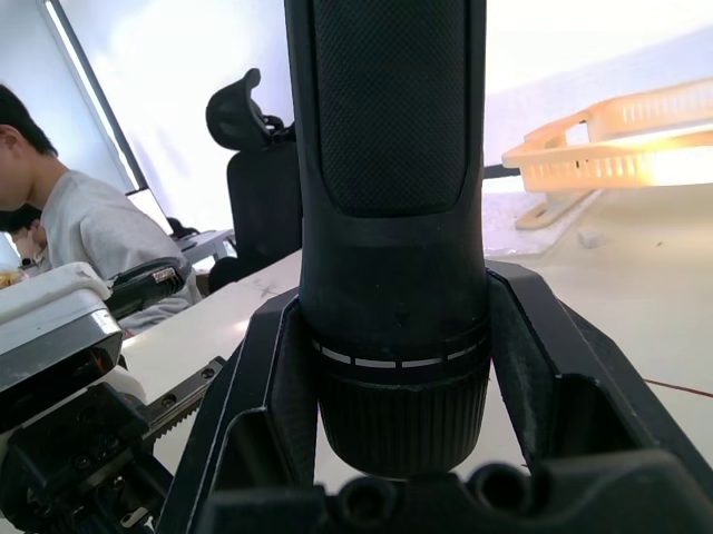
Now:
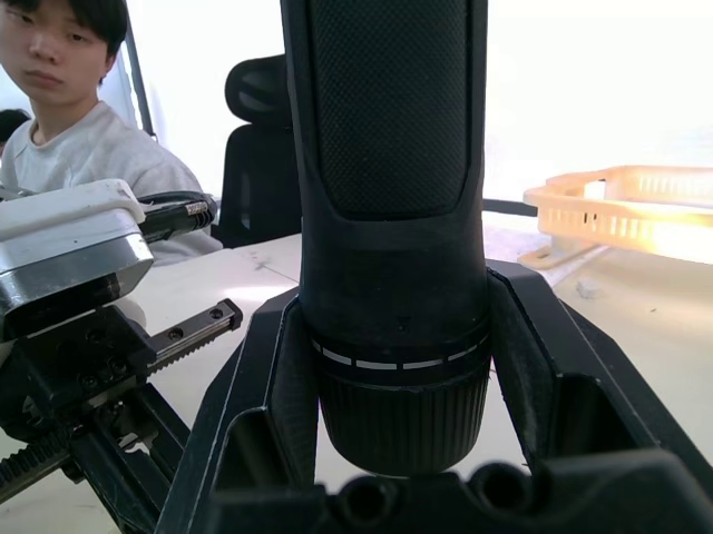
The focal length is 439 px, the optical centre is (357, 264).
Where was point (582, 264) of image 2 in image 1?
[580, 213]
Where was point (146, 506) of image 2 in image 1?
out of view
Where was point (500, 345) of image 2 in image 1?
on the gripper
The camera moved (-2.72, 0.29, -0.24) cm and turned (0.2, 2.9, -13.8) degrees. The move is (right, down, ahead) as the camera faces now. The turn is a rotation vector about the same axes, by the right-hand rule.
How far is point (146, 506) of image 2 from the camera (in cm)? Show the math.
Same point in image 1: out of view, so can't triangulate
Estimated depth ≈ 12.4 cm
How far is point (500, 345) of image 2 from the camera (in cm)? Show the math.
Same point in image 1: it moves with the camera, so can't triangulate
Estimated depth ≈ 8.0 cm
